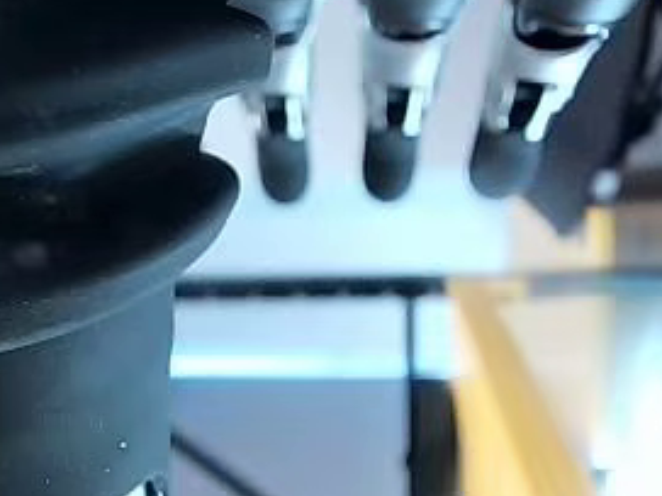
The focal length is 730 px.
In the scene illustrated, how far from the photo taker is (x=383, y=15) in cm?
15.4

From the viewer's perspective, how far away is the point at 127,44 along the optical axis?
57mm

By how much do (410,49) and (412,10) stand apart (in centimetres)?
2.2

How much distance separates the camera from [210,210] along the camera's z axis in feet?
0.249

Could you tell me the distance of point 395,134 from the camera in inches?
7.72

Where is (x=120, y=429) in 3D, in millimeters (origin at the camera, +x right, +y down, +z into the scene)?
(-23, 20, 77)

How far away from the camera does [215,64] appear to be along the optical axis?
67 mm

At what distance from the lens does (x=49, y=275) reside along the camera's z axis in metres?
0.061

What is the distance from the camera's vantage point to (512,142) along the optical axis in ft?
0.622

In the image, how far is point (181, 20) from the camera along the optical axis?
0.062 metres

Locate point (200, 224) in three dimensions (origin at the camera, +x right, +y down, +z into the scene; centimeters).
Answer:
(-1.3, -0.2, 7.4)

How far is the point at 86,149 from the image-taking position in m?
0.061

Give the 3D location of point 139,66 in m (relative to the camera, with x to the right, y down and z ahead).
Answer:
(-0.015, -0.014, 0.059)
